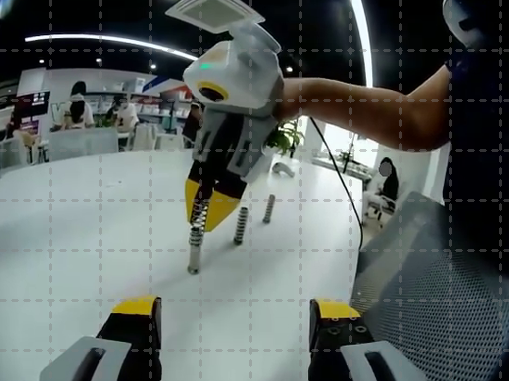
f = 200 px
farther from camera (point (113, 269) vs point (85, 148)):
Point (85, 148).
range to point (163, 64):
380.6 centimeters.
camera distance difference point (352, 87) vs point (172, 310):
6.8 centimeters.
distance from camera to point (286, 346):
13.8 centimeters.
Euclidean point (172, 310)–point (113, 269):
9.5 centimeters.
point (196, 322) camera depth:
14.8 centimeters.
